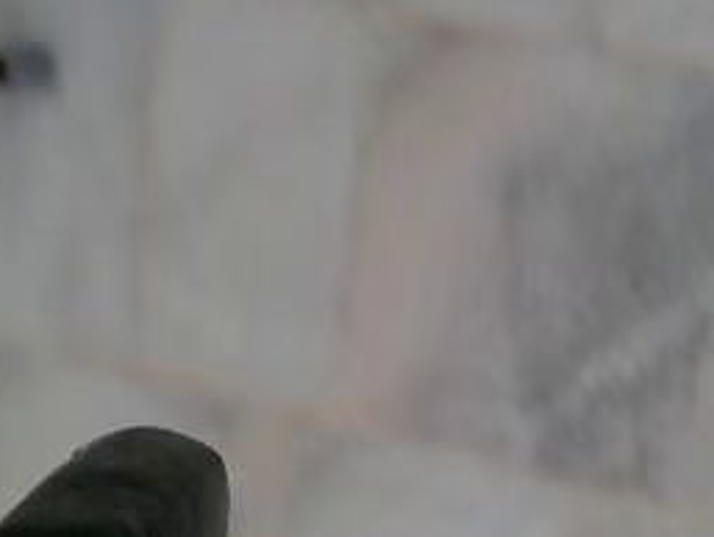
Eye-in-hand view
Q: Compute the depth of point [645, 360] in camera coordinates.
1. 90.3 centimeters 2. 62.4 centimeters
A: 2.
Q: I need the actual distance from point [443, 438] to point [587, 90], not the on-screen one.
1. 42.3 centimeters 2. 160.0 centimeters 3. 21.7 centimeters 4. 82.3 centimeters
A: 3.
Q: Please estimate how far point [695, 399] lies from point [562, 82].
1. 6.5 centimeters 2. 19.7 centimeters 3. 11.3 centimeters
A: 2.
